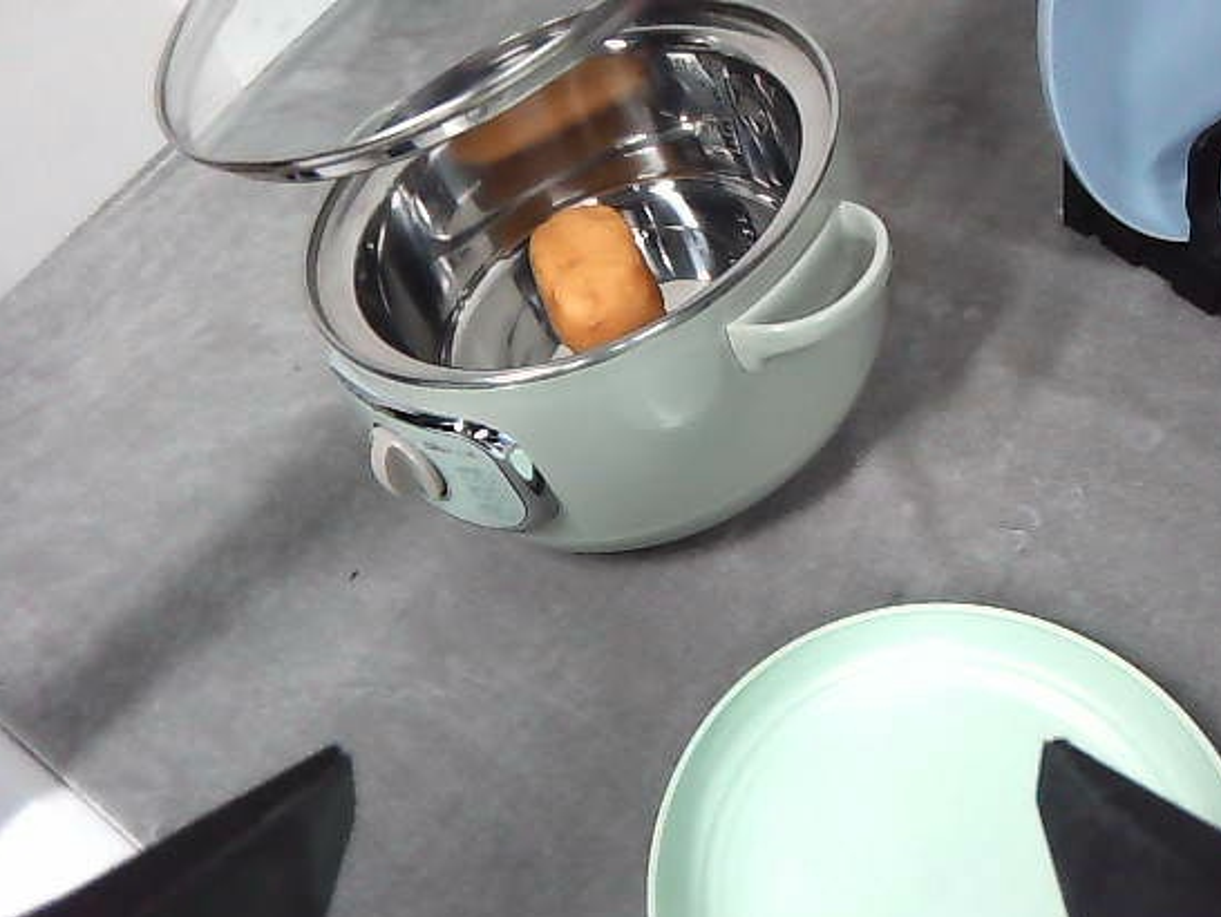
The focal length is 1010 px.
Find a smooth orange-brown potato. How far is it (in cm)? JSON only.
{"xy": [600, 291], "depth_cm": 44.3}
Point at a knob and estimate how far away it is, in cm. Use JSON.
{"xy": [401, 468], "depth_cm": 42.1}
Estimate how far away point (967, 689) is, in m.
0.385
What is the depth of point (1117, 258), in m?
0.489
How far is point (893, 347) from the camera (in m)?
0.499
